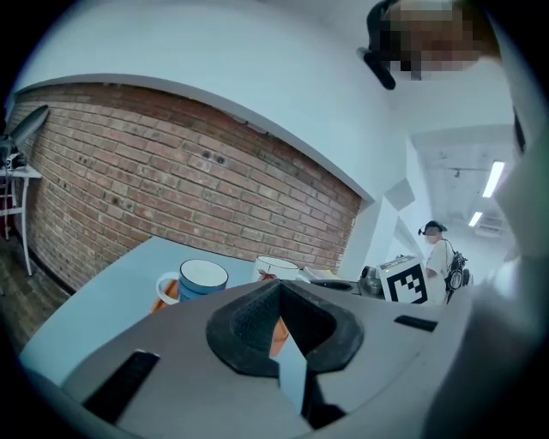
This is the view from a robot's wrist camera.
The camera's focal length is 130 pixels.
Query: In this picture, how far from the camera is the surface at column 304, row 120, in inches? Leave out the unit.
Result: 20.8
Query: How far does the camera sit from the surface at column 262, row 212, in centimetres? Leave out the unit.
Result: 65.8
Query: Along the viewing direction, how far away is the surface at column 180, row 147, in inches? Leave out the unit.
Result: 18.1
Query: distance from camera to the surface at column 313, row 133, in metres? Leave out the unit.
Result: 0.558
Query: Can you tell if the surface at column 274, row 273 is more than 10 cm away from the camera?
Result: yes
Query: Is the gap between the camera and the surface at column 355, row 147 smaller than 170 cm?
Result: yes
